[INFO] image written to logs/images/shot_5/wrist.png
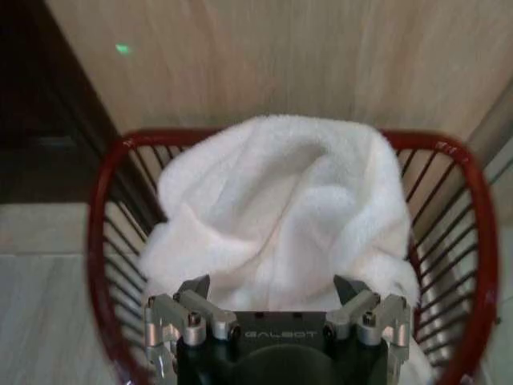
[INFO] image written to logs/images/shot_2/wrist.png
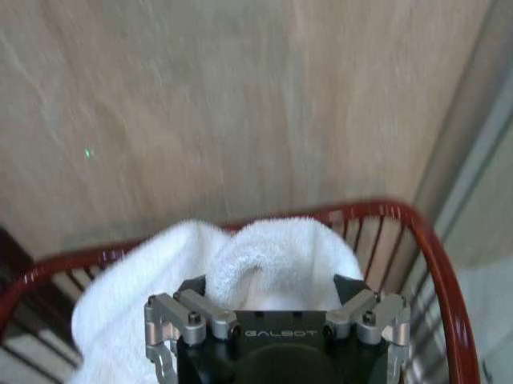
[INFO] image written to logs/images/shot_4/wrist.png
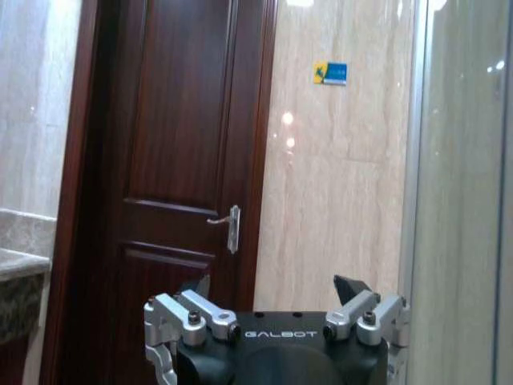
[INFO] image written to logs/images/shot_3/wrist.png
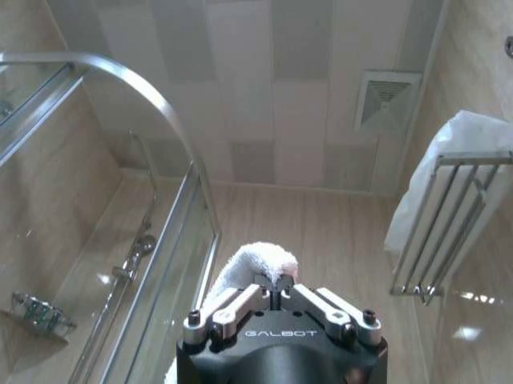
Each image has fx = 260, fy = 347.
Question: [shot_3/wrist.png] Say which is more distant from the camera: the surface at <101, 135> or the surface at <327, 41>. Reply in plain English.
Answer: The surface at <101, 135> is further away.

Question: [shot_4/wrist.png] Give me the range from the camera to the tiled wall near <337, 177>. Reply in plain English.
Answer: Looks like 0.951m.

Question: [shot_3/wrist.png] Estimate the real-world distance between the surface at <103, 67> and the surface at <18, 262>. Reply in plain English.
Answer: I'd say 0.856m.

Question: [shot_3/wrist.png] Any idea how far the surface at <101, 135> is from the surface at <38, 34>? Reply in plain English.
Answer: About 0.524m.

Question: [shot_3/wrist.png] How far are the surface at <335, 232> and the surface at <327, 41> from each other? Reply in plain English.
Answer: It's about 0.814m.

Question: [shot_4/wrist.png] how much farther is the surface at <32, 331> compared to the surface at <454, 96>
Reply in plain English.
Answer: 0.176m farther.

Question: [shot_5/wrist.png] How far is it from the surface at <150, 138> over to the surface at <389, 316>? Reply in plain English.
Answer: That's roughly 0.285m.

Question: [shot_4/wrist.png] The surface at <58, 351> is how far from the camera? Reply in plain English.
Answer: Roughly 1.020m from the viewpoint.

